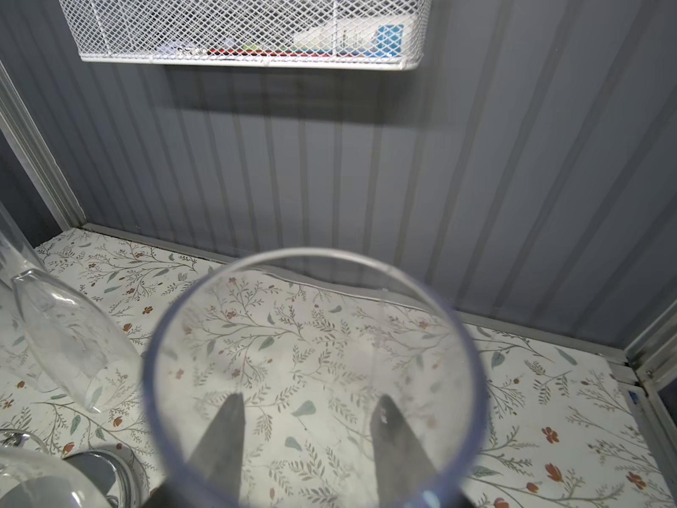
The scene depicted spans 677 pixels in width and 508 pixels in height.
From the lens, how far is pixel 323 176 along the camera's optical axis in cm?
45.5

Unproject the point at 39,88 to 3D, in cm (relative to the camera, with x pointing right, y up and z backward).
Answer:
(-60.1, 31.3, -50.7)

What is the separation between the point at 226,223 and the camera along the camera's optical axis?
0.576m

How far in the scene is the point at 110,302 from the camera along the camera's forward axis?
488mm

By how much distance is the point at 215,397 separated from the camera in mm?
137

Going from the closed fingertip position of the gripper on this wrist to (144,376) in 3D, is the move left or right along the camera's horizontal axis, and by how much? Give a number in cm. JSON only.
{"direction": "left", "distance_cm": 4.8}

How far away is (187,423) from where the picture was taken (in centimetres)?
7.7

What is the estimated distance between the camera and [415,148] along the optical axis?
15.57 inches

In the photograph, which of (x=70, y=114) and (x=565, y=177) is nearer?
(x=565, y=177)

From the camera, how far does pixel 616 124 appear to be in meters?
0.331

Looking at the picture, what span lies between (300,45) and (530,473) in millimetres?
485

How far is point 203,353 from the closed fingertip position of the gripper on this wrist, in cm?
8.1

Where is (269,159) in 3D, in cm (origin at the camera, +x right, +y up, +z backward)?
(-11.7, 14.8, -46.3)

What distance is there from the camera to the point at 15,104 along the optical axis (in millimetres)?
532

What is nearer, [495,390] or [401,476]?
[401,476]

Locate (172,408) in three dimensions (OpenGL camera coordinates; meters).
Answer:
(-0.047, -0.041, -0.077)

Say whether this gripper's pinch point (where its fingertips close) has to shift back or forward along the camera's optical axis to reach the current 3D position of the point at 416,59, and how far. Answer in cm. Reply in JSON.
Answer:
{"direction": "forward", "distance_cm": 15.1}

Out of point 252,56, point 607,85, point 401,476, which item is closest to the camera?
point 401,476

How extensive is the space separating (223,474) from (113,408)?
16.44 inches

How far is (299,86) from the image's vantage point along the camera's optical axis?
0.386 meters

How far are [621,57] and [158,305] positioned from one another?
681 millimetres

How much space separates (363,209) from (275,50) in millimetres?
251

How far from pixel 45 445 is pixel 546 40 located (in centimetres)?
70.4

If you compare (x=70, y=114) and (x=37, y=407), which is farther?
(x=70, y=114)

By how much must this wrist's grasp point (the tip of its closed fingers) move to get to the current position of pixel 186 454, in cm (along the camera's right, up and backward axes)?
(-2.3, 0.7, 3.4)

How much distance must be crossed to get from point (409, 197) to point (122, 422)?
48.3 centimetres

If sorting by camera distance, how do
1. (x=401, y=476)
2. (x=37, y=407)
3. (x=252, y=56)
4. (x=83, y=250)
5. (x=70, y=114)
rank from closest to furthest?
1. (x=401, y=476)
2. (x=252, y=56)
3. (x=37, y=407)
4. (x=70, y=114)
5. (x=83, y=250)
